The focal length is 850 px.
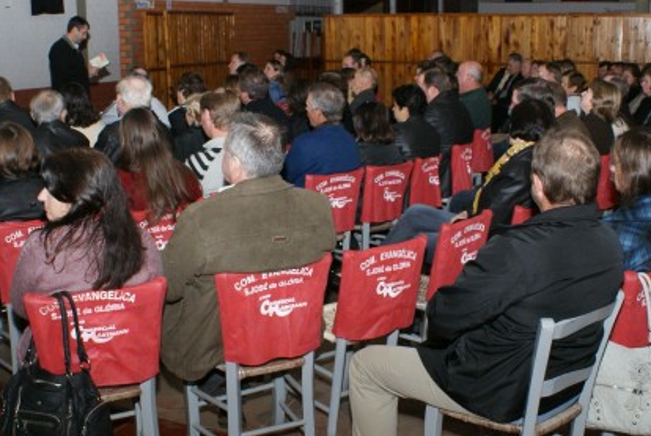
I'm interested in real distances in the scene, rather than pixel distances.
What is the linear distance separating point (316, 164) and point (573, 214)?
98.2 inches

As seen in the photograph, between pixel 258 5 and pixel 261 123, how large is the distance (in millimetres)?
11873

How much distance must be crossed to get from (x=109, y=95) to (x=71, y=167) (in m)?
9.26

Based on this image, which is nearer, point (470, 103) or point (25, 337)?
point (25, 337)

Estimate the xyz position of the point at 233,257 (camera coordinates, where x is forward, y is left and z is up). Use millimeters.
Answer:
(2916, 315, -135)

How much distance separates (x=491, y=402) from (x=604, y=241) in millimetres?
576

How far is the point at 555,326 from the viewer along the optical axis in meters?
2.37

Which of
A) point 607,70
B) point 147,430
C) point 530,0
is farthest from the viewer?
point 530,0

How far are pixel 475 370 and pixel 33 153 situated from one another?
220 cm

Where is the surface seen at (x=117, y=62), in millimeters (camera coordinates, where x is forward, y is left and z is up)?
(11797, 2891, 2158)

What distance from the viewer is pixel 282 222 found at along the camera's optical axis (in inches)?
118

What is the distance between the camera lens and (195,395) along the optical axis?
10.6ft

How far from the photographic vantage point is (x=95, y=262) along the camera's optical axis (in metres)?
2.72

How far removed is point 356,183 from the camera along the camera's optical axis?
484 cm

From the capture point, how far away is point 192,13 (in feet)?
41.5

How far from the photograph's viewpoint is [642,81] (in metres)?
7.94

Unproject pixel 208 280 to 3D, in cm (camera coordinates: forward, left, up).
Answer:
(297, 41, -22)

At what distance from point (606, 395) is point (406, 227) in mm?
1536

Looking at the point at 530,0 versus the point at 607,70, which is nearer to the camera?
the point at 607,70

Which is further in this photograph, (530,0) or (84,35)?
(530,0)

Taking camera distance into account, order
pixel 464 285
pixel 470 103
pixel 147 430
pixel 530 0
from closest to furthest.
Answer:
pixel 464 285 → pixel 147 430 → pixel 470 103 → pixel 530 0

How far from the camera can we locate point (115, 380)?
2718 millimetres

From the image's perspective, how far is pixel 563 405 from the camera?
2.71 meters
